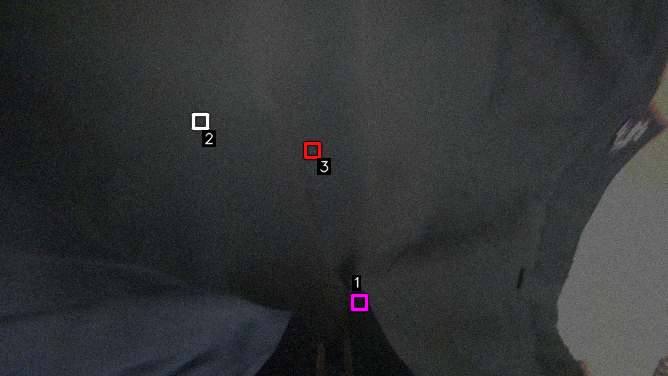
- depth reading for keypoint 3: 13.8cm
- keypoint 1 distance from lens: 7.9cm
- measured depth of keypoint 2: 12.1cm
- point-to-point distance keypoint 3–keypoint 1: 7.3cm
